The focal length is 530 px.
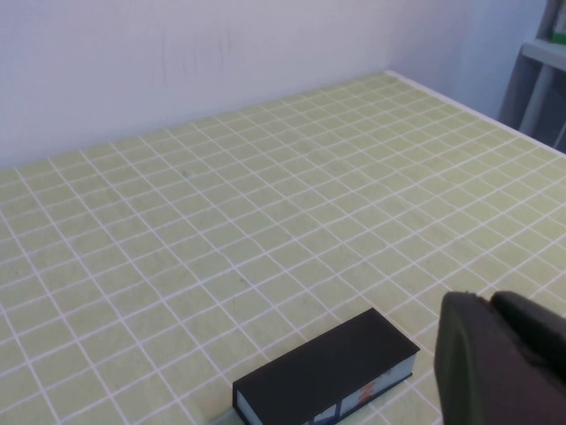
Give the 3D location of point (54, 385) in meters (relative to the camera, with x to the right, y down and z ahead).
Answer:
(-0.210, 0.154, 0.502)

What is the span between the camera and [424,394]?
512mm

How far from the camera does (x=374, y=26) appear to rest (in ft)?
3.483

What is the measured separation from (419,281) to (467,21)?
0.825m

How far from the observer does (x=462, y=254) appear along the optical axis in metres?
0.675

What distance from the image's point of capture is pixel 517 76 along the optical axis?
147.9 cm

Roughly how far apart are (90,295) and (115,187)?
0.212 m

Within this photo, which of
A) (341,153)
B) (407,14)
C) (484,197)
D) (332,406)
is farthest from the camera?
(407,14)

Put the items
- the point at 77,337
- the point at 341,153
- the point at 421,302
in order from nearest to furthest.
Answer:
the point at 77,337, the point at 421,302, the point at 341,153

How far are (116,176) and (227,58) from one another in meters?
0.287

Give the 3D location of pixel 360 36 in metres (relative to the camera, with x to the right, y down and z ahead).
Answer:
(0.158, -0.360, 1.054)

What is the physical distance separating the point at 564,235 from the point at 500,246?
0.317ft

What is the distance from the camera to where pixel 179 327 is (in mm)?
564

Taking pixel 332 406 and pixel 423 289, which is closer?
pixel 332 406

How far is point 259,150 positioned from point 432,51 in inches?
22.60

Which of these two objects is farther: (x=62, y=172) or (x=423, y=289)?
(x=62, y=172)

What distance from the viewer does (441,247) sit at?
68.4 cm

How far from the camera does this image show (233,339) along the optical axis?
1.816 ft

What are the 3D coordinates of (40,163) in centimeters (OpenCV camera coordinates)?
(-35.4, -8.4, 79.6)

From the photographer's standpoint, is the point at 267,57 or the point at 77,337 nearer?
the point at 77,337

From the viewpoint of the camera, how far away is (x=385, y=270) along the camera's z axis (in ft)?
2.122

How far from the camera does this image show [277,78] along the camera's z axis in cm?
99.0

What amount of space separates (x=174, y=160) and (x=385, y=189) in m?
0.322
